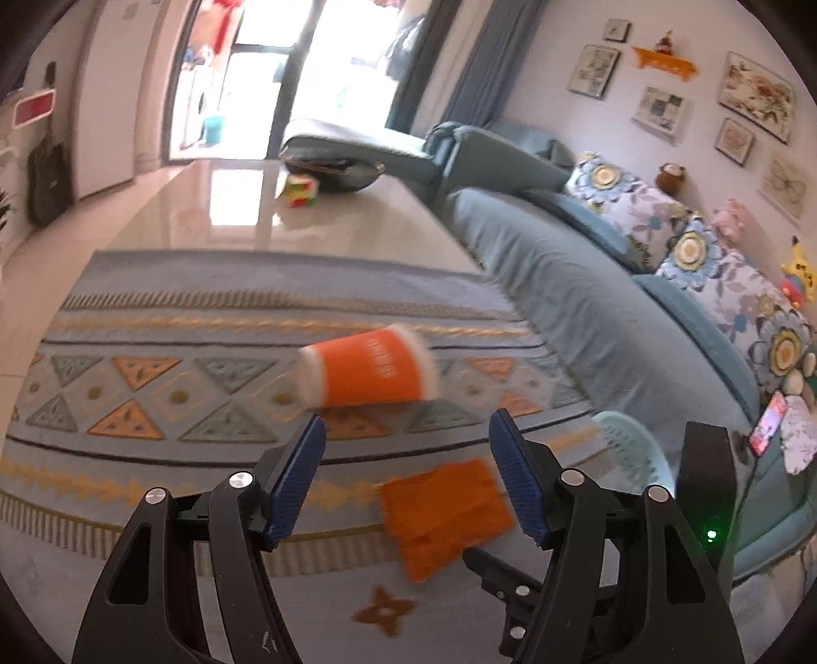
What size is the orange paper cup at (387, 365) along its longest edge? I need it in centimeters. Tell me briefly. -> It's 12.3 cm long.
If I drew a straight line from the orange paper cup at (387, 365) to the patterned rug at (160, 377), how long would it be? I need it in centimeters. Tell me briefly. -> About 21.5 cm, straight-line.
